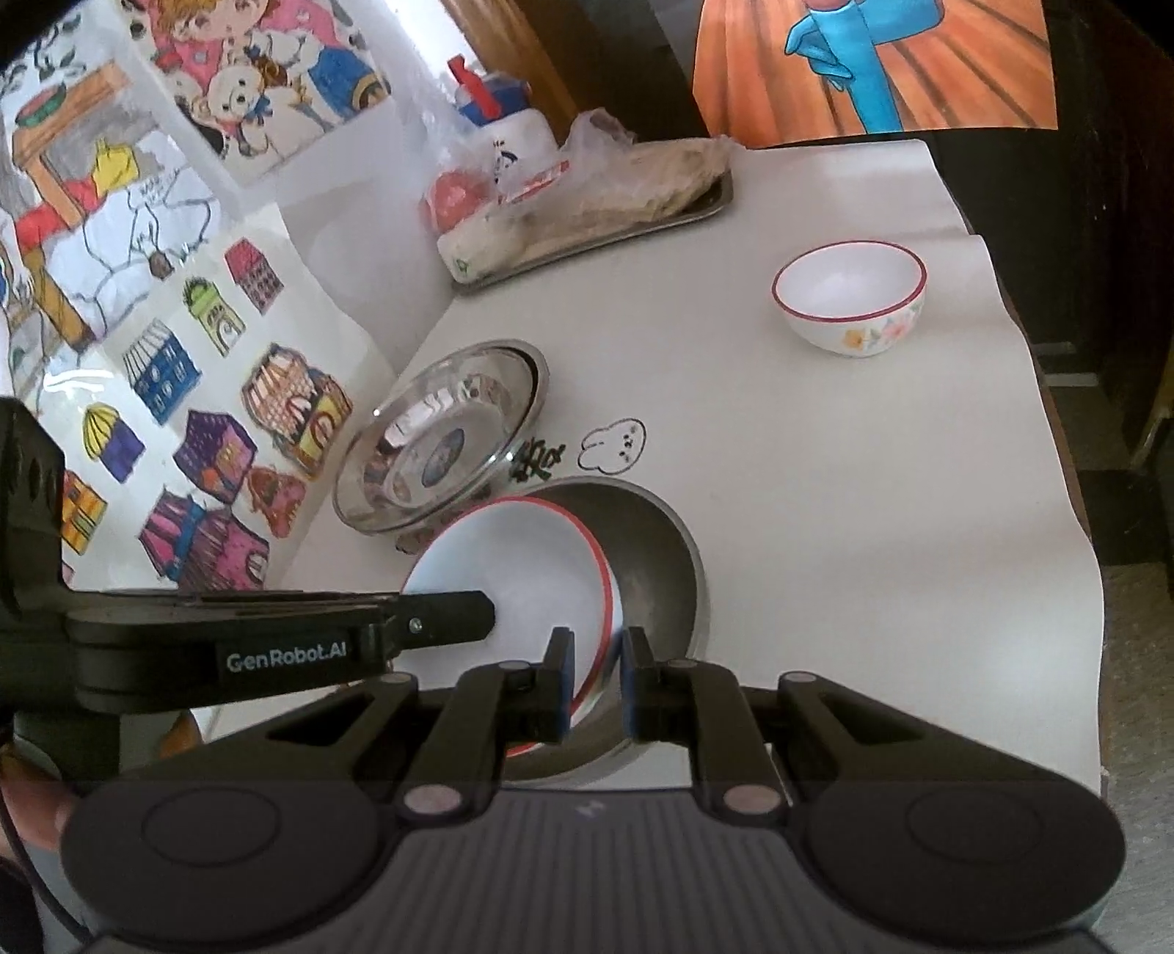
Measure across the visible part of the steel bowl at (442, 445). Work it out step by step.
Real span ~ 16.2 cm
Edges: (349, 525), (543, 357)
Span in pixels = sqrt((543 - 349)**2 + (525 - 357)**2) = 257 px
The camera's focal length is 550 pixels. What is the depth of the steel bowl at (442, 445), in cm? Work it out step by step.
Distance = focal length * real span / span in pixels = 550 * 16.2 / 257 = 34.7 cm
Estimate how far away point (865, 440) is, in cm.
23.6
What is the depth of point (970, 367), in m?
0.229
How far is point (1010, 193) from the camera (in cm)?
58.3
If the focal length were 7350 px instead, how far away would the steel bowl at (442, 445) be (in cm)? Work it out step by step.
Distance = focal length * real span / span in pixels = 7350 * 16.2 / 257 = 463.3 cm
